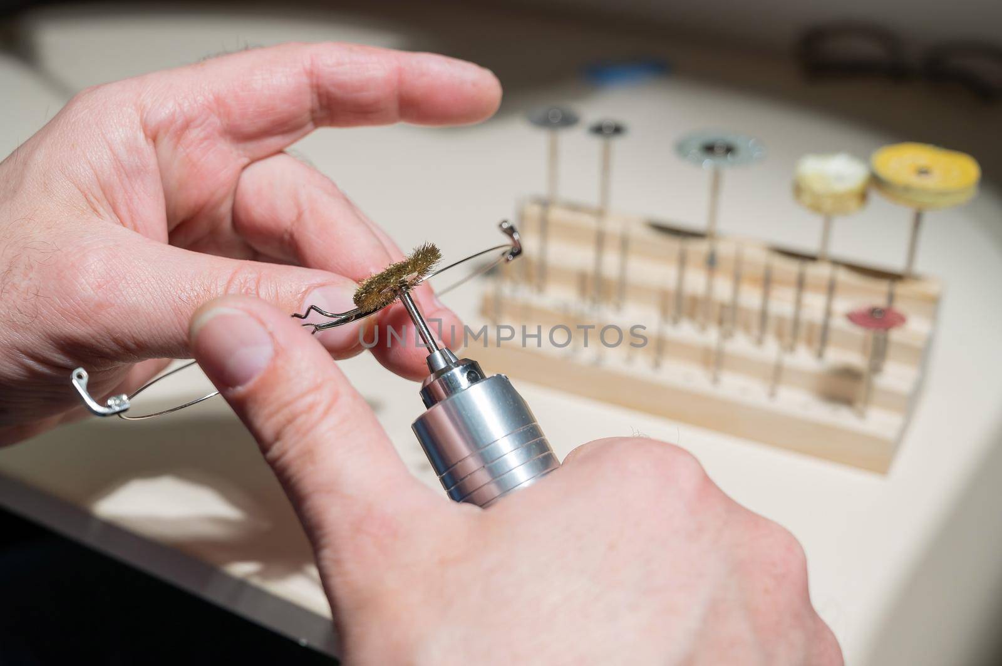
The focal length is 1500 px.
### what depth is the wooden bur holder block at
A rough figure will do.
Roughly 45 centimetres

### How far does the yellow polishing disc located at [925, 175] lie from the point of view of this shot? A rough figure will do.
Roughly 43 centimetres

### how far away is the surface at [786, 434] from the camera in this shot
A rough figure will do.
Roughly 43 centimetres

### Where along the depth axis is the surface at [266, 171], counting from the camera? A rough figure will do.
Roughly 43 centimetres

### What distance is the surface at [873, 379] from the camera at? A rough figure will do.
Roughly 43 centimetres

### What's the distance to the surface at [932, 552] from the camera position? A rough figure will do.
Roughly 40 centimetres

